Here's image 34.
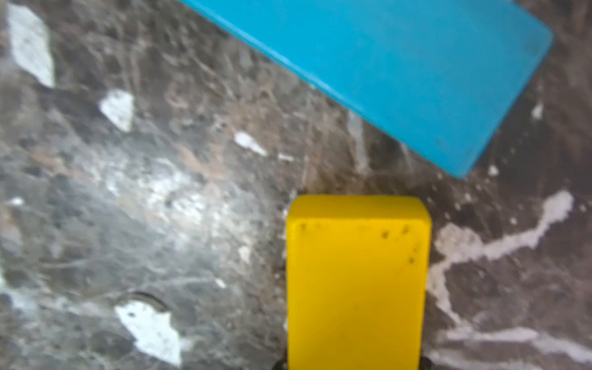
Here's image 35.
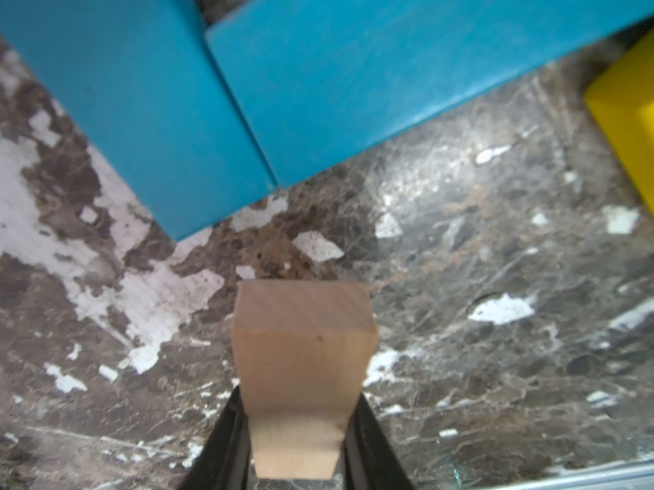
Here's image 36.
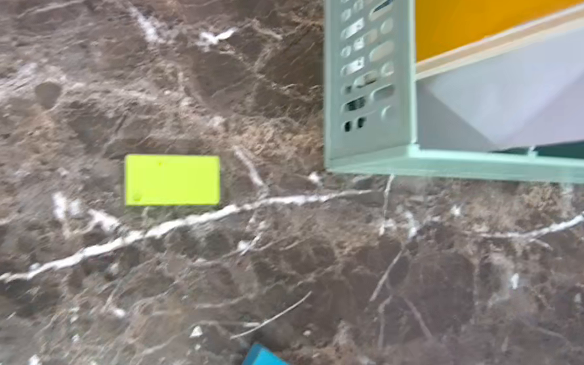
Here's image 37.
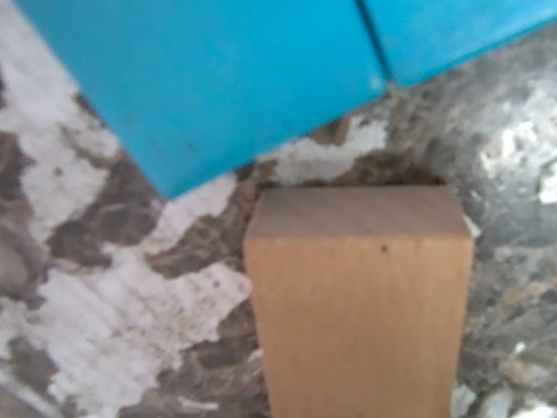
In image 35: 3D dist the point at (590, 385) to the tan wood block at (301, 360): 14.0 cm
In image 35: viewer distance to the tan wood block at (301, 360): 6.5 cm
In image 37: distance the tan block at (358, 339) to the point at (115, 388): 5.8 cm
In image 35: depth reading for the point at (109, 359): 10.9 cm
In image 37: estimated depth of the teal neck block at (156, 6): 4.4 cm
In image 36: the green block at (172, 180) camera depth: 27.2 cm
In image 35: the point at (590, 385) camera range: 13.2 cm
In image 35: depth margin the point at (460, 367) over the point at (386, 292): 2.5 cm
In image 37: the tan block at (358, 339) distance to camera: 6.3 cm
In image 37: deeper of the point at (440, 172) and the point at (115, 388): the point at (115, 388)
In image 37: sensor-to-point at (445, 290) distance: 5.6 cm
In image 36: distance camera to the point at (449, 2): 28.1 cm
